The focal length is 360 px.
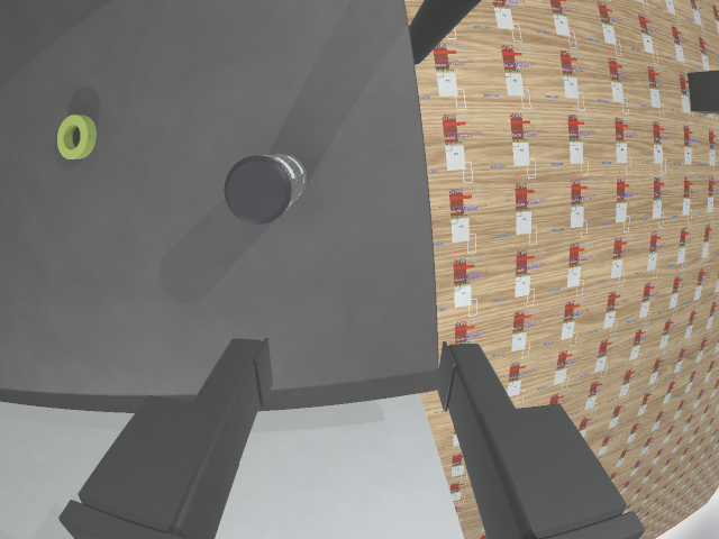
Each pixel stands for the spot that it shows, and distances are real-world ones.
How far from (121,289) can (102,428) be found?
59.1 centimetres

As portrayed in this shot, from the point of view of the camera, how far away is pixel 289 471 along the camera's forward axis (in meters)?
0.592

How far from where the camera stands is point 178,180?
374mm

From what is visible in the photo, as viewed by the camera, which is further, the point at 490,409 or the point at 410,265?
the point at 410,265

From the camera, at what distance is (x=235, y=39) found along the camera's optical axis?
1.074 feet

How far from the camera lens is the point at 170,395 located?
0.468 meters

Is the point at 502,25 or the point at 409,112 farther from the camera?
the point at 502,25

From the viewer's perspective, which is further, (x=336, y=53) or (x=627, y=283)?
(x=627, y=283)

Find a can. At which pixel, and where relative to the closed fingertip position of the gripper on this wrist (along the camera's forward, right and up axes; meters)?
[264, 186], offset (0.139, -0.069, 0.092)

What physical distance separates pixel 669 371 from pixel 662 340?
298 millimetres

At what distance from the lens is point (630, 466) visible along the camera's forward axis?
1.731m

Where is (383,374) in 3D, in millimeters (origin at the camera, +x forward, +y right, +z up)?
(469, 32, -141)

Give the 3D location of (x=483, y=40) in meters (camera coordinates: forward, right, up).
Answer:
(0.947, 0.399, 0.735)

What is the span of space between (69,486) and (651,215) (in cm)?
210.6

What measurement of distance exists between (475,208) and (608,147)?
0.611 meters

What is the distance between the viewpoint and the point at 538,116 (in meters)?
1.031

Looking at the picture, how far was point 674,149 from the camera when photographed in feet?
3.517

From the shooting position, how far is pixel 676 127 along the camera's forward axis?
40.94 inches
